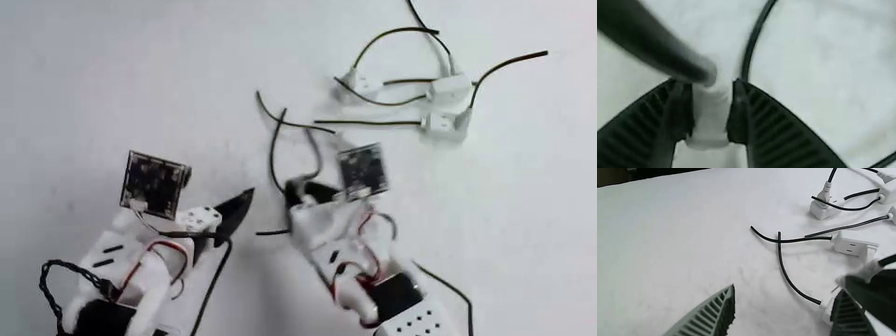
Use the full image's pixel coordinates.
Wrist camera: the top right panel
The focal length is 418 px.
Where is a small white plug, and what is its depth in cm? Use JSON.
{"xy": [707, 127], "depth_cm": 12.8}
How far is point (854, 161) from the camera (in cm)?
18.6
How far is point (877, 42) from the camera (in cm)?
21.5
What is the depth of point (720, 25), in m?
0.240
